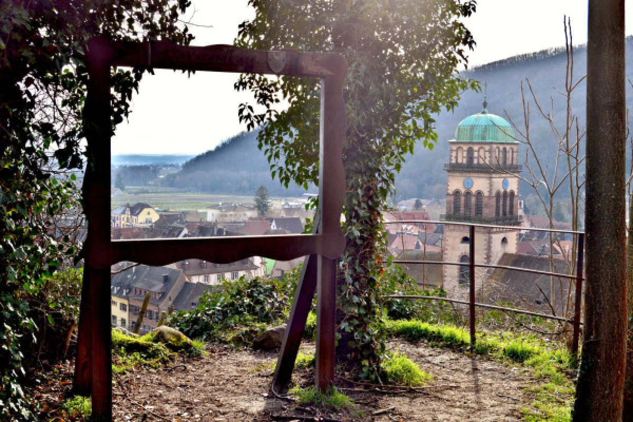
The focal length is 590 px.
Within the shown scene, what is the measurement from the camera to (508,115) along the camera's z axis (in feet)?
26.1

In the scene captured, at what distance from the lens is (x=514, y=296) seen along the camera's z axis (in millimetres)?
6984

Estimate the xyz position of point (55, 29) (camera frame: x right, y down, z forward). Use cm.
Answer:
(-129, -89, 291)

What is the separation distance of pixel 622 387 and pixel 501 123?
42242 mm

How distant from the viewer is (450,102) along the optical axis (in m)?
5.08

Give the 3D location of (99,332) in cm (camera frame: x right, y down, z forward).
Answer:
(-126, 70, 342)

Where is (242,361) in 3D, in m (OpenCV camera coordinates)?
(-0.66, 1.36, 5.31)

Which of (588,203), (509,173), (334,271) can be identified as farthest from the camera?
(509,173)

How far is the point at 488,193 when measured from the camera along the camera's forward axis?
50125 mm

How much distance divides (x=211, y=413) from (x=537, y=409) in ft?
7.34

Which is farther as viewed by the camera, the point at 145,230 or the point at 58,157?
the point at 145,230

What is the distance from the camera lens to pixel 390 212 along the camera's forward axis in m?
4.91

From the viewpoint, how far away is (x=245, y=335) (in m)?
6.03

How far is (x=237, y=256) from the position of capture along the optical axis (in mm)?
3686

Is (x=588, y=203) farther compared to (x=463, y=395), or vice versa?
(x=463, y=395)

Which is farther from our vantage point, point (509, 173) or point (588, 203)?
point (509, 173)

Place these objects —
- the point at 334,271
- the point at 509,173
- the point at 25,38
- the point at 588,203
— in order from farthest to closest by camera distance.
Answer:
the point at 509,173 → the point at 334,271 → the point at 588,203 → the point at 25,38

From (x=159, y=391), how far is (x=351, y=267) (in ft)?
5.63

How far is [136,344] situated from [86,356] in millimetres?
1245

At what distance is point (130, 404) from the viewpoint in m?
4.05

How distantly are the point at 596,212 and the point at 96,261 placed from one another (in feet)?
9.31

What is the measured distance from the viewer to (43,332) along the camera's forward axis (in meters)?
4.37

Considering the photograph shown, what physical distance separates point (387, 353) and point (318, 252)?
54.3 inches
